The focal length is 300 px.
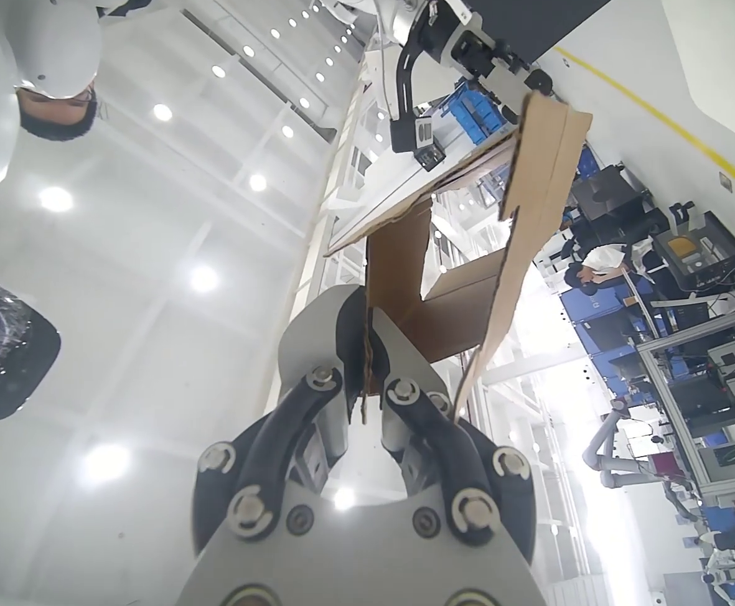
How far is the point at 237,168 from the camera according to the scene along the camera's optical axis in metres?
7.13

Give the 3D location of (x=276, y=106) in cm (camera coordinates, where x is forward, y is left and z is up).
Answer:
(820.8, 254.3, 547.6)

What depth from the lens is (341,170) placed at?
852.6 centimetres

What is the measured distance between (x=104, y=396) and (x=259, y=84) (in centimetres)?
831.1

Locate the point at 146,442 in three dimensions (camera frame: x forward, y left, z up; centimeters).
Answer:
(465.0, 367.9, -230.8)

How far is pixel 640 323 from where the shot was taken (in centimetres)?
257.3

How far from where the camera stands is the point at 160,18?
6.11 metres

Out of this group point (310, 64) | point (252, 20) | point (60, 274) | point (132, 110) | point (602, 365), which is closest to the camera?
point (60, 274)

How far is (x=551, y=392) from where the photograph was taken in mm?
7622

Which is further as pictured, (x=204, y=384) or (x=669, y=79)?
(x=204, y=384)

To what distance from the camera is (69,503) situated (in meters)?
3.86

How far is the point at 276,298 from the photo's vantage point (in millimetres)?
6935

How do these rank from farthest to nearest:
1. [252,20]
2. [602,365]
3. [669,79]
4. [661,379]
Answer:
[252,20], [602,365], [661,379], [669,79]

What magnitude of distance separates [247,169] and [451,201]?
17.512 feet

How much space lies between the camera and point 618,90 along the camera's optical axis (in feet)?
8.17

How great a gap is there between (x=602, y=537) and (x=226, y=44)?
589.71 inches

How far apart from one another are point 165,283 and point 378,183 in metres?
5.68

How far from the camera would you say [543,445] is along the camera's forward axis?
743.4cm

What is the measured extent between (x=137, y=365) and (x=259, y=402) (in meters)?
2.25

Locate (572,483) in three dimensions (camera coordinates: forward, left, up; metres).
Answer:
(6.801, -4.947, -4.339)

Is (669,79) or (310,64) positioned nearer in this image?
(669,79)

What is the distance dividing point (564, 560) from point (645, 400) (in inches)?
239.30

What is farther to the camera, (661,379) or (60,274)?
(60,274)
